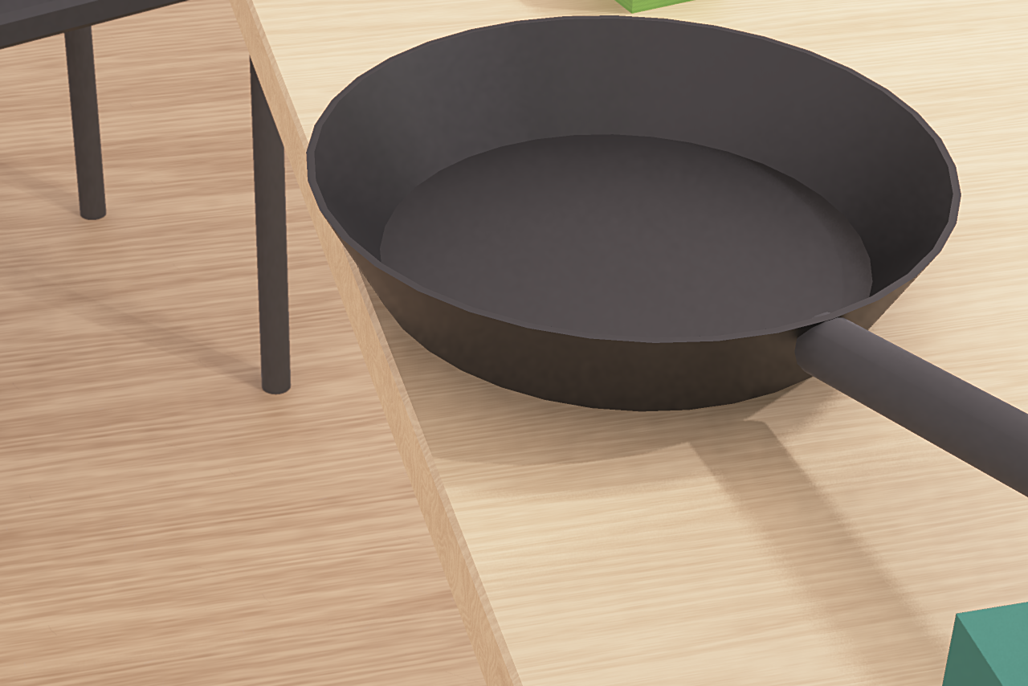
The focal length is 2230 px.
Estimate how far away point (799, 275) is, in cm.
83.4
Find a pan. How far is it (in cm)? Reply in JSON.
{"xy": [652, 220], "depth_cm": 86.3}
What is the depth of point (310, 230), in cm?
236.7
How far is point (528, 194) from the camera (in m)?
0.876
